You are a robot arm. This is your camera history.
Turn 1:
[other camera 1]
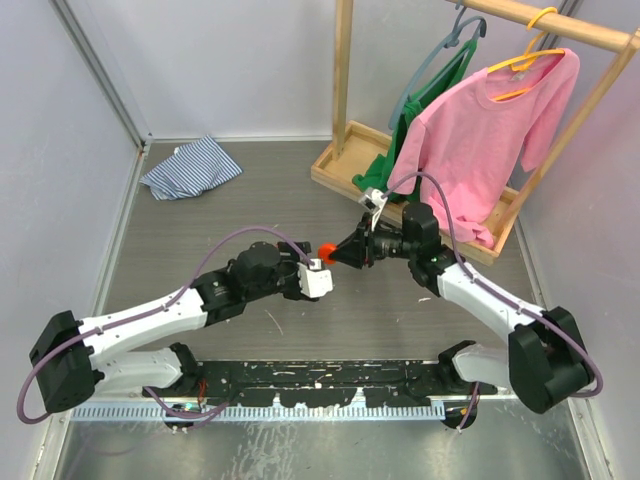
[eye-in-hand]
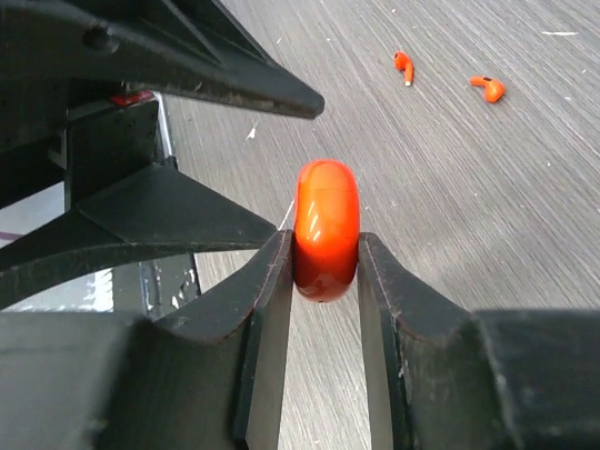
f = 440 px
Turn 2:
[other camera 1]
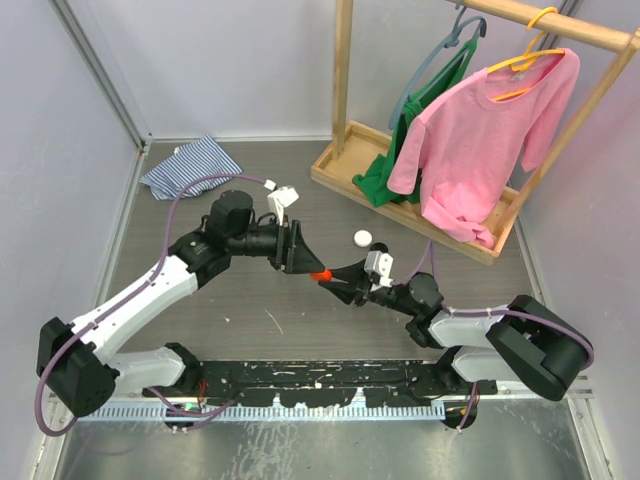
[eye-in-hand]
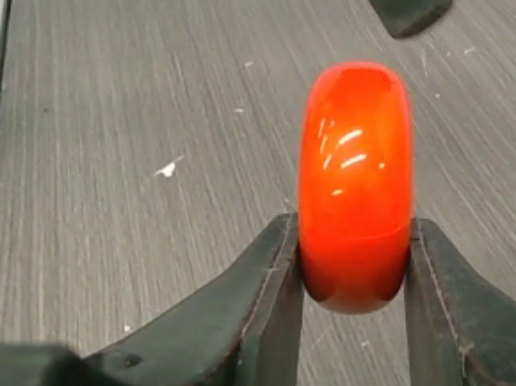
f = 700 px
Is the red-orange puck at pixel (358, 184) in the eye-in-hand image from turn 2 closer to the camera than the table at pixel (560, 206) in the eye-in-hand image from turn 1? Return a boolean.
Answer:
True
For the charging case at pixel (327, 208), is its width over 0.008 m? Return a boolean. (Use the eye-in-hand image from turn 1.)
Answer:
True
